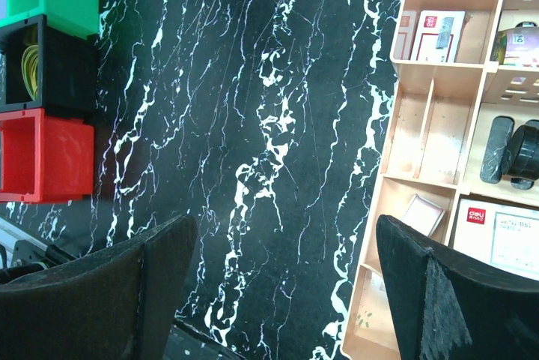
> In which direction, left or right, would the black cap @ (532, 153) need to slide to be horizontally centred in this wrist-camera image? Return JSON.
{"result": "left"}
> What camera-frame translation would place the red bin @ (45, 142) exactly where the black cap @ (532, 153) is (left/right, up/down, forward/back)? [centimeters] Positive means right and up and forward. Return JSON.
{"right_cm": 50.0, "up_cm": -3.2, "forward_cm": -18.5}
